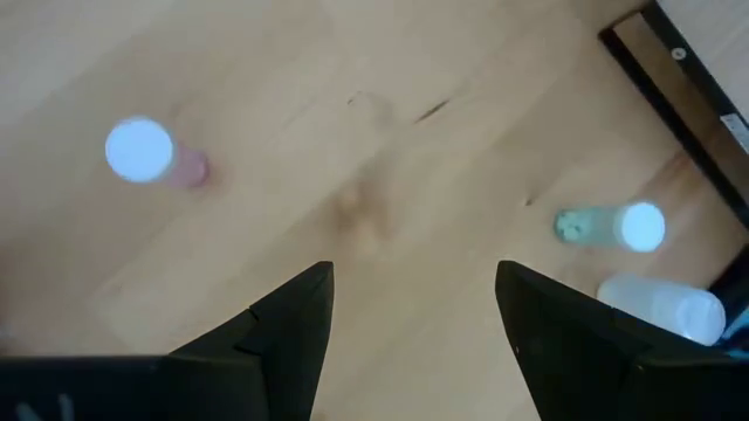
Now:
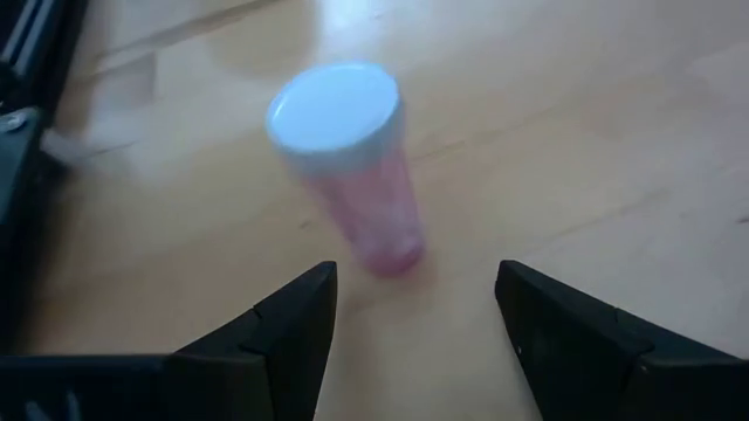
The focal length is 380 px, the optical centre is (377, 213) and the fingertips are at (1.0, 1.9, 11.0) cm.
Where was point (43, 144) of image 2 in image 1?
out of view
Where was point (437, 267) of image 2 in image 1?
[225, 179]
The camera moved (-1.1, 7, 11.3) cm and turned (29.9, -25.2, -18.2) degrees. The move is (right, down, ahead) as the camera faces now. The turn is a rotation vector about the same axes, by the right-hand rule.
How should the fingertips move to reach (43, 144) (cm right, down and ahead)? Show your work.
In image 1: out of view, so can't triangulate
Estimated depth ≈ 16.9 cm
Right of the camera ≈ -15.1 cm
Down from the camera ≈ -3.1 cm
Offset = (right, down, depth) - fingertips = (-15.1, -3.1, 16.9) - (1.0, 1.9, 11.0) = (-16.1, -5.0, 5.9) cm
Between the fingers? no
